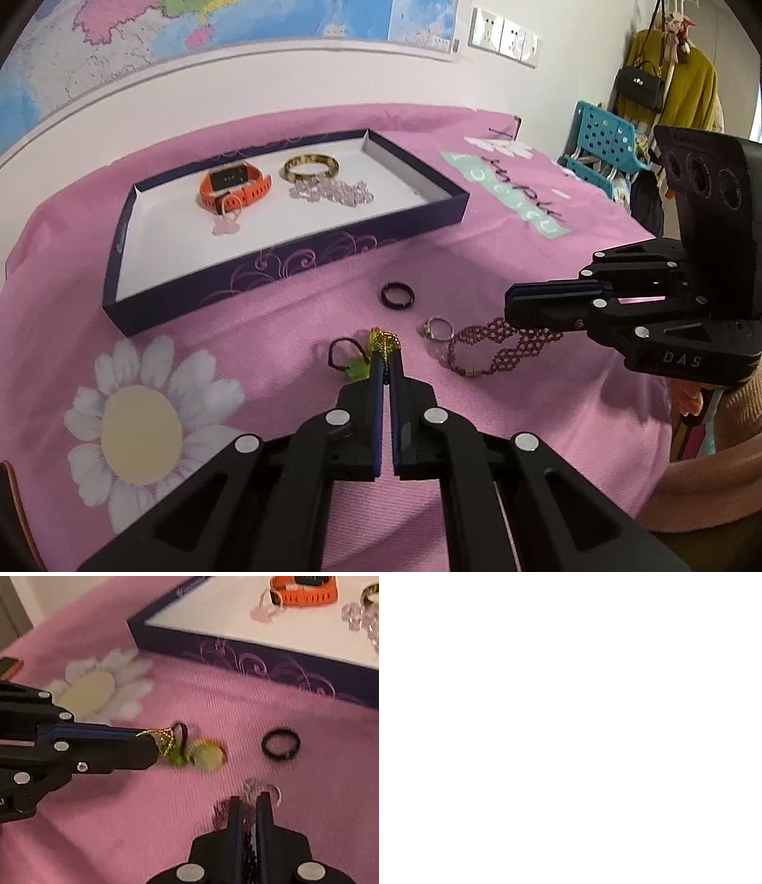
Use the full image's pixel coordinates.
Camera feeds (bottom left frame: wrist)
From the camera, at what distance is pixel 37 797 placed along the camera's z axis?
131 mm

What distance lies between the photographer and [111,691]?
29.0 centimetres

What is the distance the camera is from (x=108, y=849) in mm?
178

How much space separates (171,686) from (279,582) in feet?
0.55

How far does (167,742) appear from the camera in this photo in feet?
0.58

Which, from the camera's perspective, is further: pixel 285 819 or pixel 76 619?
pixel 76 619

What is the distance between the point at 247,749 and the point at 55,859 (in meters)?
0.13

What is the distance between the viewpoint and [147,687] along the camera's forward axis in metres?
0.28

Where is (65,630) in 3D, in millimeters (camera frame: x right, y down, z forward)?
(-176, -135, 442)

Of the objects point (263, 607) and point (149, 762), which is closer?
point (149, 762)

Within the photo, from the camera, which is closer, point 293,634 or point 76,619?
point 293,634

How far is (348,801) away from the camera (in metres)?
0.15

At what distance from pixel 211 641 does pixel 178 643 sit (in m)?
0.04

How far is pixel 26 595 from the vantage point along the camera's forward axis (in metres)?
1.23

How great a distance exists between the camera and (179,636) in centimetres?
26.7

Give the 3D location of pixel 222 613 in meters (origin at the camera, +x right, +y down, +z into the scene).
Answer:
(0.031, -0.116, 0.326)

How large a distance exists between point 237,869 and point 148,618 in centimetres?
28.6
